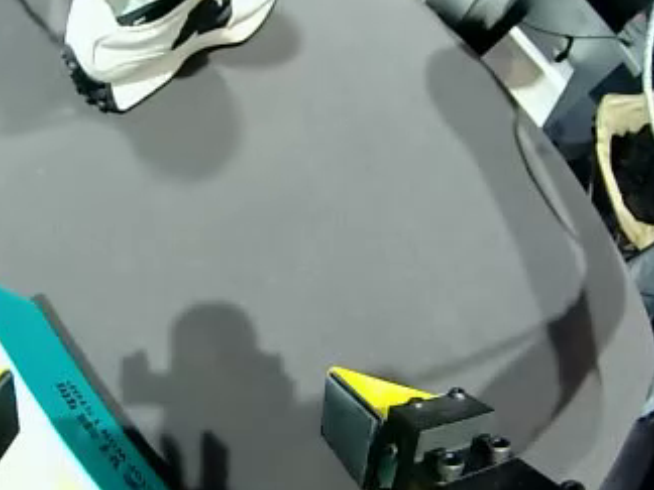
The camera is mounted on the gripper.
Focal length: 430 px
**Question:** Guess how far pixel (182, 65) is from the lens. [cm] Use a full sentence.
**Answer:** From the viewpoint of this photo, pixel (182, 65) is 39.6 cm away.

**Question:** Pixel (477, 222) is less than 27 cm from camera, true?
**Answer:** no

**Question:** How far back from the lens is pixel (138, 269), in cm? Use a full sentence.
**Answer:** Pixel (138, 269) lies at roughly 33.1 cm from the camera.

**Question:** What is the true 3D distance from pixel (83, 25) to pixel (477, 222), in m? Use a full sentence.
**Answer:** From pixel (83, 25) to pixel (477, 222) it is 0.434 m.

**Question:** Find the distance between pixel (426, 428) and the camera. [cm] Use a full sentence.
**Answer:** The distance between the lens and pixel (426, 428) is 7.6 cm.

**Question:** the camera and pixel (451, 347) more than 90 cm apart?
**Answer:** no

